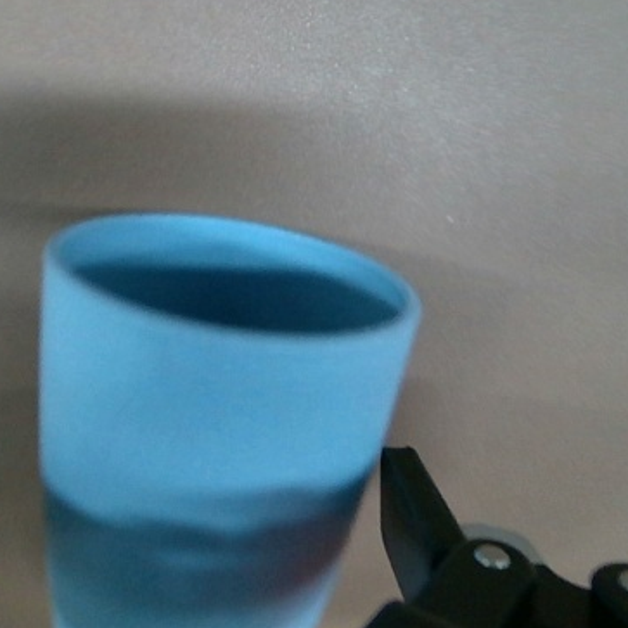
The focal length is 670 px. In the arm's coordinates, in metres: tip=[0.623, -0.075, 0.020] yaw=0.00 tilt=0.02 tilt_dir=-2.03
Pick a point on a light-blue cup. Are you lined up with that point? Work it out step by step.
Light-blue cup: pixel (227, 355)
Where the gripper would land: (185, 462)
Error right in the picture ≈ 0.011 m
Error up in the picture ≈ 0.044 m
Picture right, in the arm's axes = (cos(yaw), sin(yaw)) = (cos(0.00), sin(0.00)) = (1.000, 0.000)
Picture up, in the arm's axes = (-sin(yaw), cos(yaw)) = (0.000, 1.000)
Move = error right × picture right + error up × picture up = 0.011 × (1.000, 0.000) + 0.044 × (0.000, 1.000) = (0.011, 0.044) m
Target = tip + move = (0.623, -0.075) + (0.011, 0.044) = (0.634, -0.031) m
Length of the move = √(0.011² + 0.044²) = 0.045 m
Lined up (within 0.02 m)? 0.045 ≥ 0.02, so no
